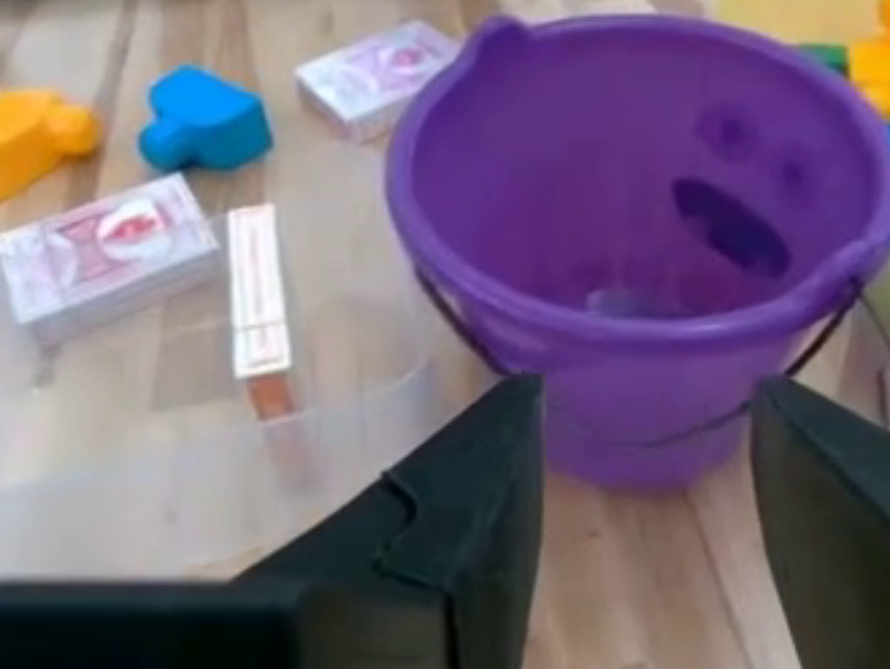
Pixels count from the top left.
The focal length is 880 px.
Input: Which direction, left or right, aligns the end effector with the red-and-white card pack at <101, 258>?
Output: To line up with the red-and-white card pack at <101, 258>, the gripper must shift left.
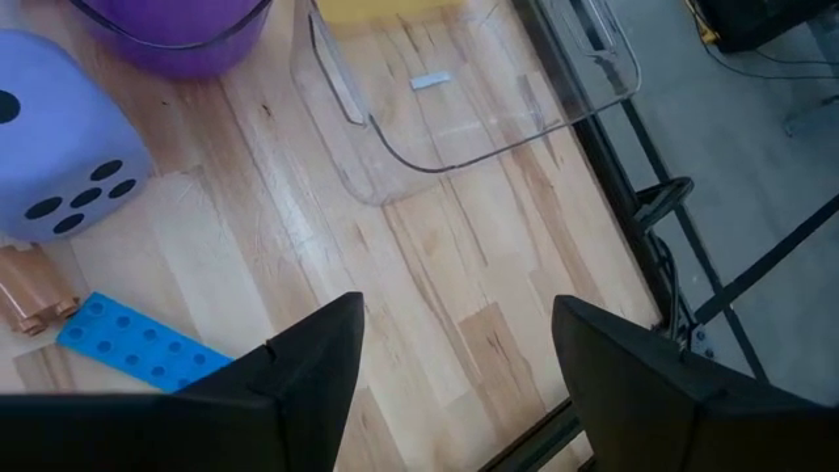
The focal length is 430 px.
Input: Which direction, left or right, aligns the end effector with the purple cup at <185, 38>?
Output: To line up with the purple cup at <185, 38>, the gripper must shift left.
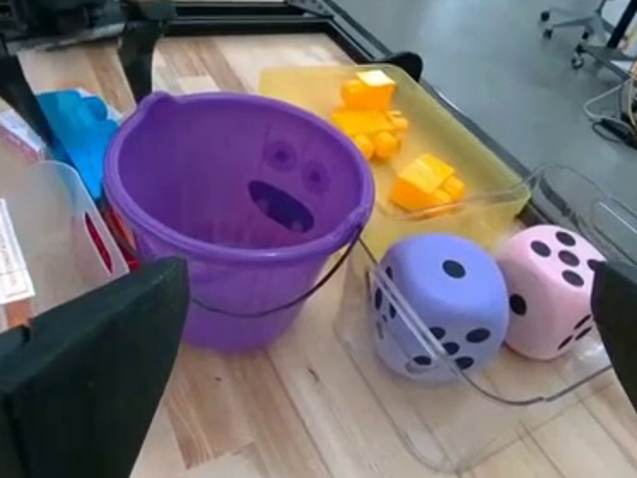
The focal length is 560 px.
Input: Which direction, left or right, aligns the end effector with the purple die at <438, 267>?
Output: To line up with the purple die at <438, 267>, the gripper must shift right.
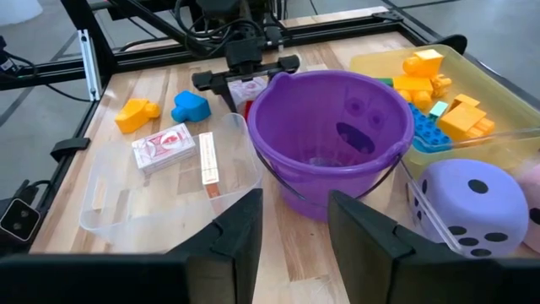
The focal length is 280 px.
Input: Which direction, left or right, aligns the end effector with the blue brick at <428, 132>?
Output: To line up with the blue brick at <428, 132>, the gripper must shift right.
